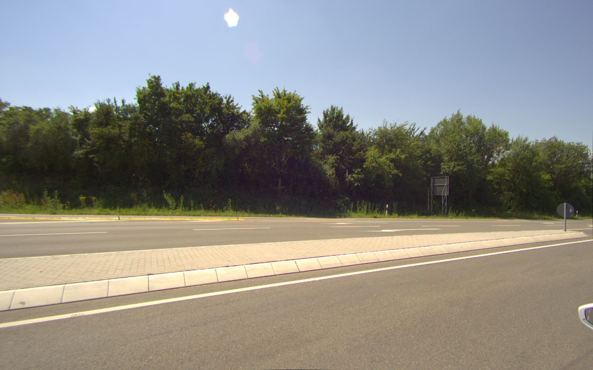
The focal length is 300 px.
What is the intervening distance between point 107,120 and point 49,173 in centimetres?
623

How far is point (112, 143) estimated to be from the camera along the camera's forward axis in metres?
24.1

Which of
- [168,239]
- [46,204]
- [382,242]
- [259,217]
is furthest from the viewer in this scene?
[46,204]

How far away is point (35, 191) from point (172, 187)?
373 inches

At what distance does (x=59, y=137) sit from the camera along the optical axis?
78.9 feet

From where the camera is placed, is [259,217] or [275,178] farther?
[275,178]

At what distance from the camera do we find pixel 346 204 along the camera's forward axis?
95.7 feet

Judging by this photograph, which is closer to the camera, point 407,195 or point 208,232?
point 208,232

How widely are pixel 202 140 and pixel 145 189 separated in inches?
277

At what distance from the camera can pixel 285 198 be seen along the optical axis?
27.4m

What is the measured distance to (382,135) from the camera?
3421cm

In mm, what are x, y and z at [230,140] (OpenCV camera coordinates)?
(-5669, -3760, 25348)

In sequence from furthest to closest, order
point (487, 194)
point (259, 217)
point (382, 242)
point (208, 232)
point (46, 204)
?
point (487, 194) > point (46, 204) > point (259, 217) > point (208, 232) > point (382, 242)

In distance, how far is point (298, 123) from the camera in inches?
1082

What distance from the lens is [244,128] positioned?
85.1 feet

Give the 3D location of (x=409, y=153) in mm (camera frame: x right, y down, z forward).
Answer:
(12297, -3586, 33918)

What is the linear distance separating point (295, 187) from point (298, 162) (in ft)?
7.86

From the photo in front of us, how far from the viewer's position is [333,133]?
32512 millimetres

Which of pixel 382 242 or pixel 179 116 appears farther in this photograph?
pixel 179 116

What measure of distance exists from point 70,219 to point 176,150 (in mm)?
15764

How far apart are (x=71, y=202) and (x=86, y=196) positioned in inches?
38.2

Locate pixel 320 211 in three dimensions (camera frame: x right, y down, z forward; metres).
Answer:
(1.75, 1.87, 24.38)

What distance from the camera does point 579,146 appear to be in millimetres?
47206
